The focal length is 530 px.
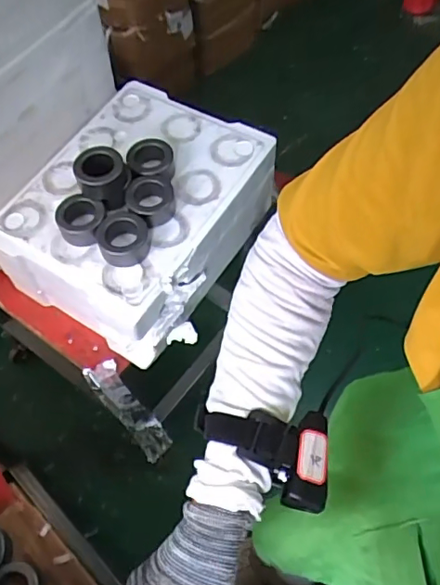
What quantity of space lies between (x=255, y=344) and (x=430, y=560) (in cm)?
21.9

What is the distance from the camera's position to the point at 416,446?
0.44m

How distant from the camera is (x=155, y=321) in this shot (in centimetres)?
72.9

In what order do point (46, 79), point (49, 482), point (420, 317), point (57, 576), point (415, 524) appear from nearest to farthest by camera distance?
point (420, 317)
point (415, 524)
point (57, 576)
point (46, 79)
point (49, 482)

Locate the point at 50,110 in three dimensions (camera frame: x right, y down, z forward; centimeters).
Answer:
(-26.0, -27.8, 80.2)

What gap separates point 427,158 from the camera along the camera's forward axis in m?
0.28

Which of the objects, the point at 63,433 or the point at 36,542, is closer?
the point at 36,542

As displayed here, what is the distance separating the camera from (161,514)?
1.38m

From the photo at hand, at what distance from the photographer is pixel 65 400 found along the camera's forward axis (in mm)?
1352

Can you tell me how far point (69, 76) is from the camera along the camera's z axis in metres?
0.81

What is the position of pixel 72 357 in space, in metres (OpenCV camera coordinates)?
(-0.232, 0.102, 0.813)

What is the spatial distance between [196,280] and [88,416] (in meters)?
0.75

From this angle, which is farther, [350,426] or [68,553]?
[68,553]

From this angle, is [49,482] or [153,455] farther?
[49,482]

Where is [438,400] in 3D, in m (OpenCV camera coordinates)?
(0.131, 0.065, 0.324)

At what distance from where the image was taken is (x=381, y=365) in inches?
23.25

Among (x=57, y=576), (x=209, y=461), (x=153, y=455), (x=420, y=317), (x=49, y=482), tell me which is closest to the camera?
(x=420, y=317)

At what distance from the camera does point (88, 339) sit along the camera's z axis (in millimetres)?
827

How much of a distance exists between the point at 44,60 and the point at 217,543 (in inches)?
27.48

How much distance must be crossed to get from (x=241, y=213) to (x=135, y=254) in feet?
0.77

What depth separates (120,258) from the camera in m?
0.68

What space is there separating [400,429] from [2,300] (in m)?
0.66

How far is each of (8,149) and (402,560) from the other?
0.72m
